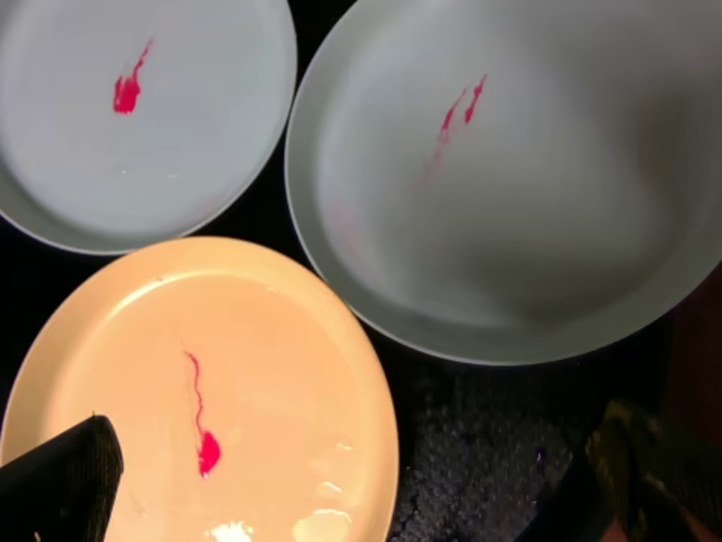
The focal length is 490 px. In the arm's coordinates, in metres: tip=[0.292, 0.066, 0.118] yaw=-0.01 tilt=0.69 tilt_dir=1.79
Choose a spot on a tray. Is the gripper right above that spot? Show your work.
Tray: pixel (500, 437)
Where the gripper would land: (393, 417)
Gap right in the picture ~ 0.044 m
Gap up in the picture ~ -0.008 m
Picture right, in the arm's axes = (cos(yaw), sin(yaw)) = (cos(-0.01), sin(-0.01)) = (1.000, -0.010)
Picture up, in the arm's axes = (-sin(yaw), cos(yaw)) = (0.010, 1.000)
Move = gap right * picture right + gap up * picture up = 0.044 * (1.000, -0.010) + (-0.008) * (0.010, 1.000) = (0.044, -0.008) m
Target = tip + move = (0.292, 0.066) + (0.044, -0.008) = (0.336, 0.058) m
Length of the move = sqrt(0.044**2 + (-0.008)**2) = 0.045 m
Lined up (within 0.02 m)? 0.045 >= 0.02, so no
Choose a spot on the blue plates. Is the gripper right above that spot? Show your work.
Blue plates: pixel (121, 121)
Where the gripper would land: (393, 417)
Gap right in the picture ~ -0.140 m
Gap up in the picture ~ 0.147 m
Picture right, in the arm's axes = (cos(yaw), sin(yaw)) = (cos(-0.01), sin(-0.01)) = (1.000, -0.010)
Picture up, in the arm's axes = (-sin(yaw), cos(yaw)) = (0.010, 1.000)
Move = gap right * picture right + gap up * picture up = -0.140 * (1.000, -0.010) + 0.147 * (0.010, 1.000) = (-0.139, 0.148) m
Target = tip + move = (0.292, 0.066) + (-0.139, 0.148) = (0.153, 0.214) m
Length of the move = sqrt((-0.139)**2 + 0.148**2) = 0.203 m
Lined up (within 0.02 m)? 0.203 >= 0.02, so no
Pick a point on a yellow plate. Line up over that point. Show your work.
Yellow plate: pixel (199, 407)
Where the gripper would land: (393, 417)
Gap right in the picture ~ -0.091 m
Gap up in the picture ~ 0.002 m
Picture right, in the arm's axes = (cos(yaw), sin(yaw)) = (cos(-0.01), sin(-0.01)) = (1.000, -0.010)
Picture up, in the arm's axes = (-sin(yaw), cos(yaw)) = (0.010, 1.000)
Move = gap right * picture right + gap up * picture up = -0.091 * (1.000, -0.010) + 0.002 * (0.010, 1.000) = (-0.091, 0.003) m
Target = tip + move = (0.292, 0.066) + (-0.091, 0.003) = (0.201, 0.069) m
Length of the move = sqrt((-0.091)**2 + 0.003**2) = 0.091 m
Lined up to begin with (within 0.02 m)? 0.091 >= 0.02, so no
